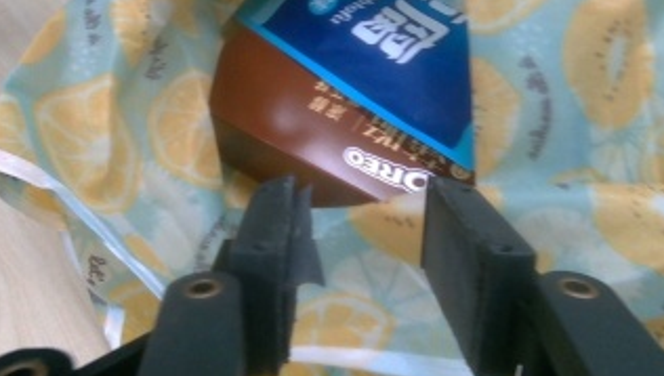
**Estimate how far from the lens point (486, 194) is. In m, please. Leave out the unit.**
0.146

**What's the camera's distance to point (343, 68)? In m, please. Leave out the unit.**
0.211

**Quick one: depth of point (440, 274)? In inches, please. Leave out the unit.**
3.6

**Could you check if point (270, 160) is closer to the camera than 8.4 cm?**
no

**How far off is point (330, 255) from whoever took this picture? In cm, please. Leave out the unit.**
16.0

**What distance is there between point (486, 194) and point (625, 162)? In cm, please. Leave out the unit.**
5.9

